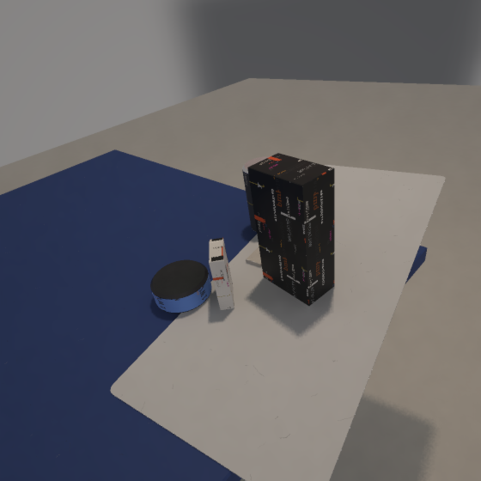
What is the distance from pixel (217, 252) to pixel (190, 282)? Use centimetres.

7.1 centimetres

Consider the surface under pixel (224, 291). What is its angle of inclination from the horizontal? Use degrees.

90°

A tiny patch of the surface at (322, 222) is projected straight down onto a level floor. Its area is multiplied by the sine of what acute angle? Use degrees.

0°

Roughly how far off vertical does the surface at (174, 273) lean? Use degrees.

90°

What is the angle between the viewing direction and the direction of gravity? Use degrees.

56°

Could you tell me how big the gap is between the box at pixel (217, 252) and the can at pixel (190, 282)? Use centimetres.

1.2 centimetres

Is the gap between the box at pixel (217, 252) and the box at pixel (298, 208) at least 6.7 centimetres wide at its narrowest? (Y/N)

N

